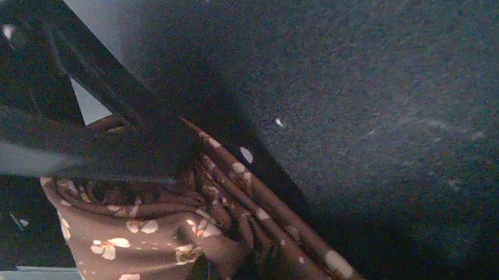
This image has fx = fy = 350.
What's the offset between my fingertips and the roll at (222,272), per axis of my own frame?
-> Left 0.0 inches, up 0.5 inches and back 0.4 inches
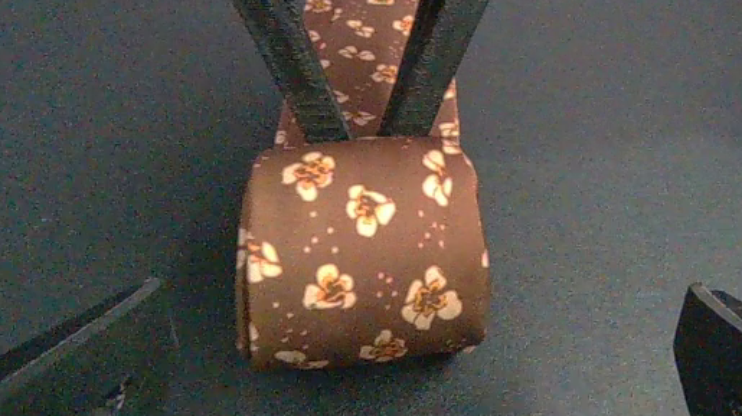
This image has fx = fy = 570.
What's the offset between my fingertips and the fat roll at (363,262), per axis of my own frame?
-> Left 0.5 inches, up 0.1 inches and forward 0.5 inches
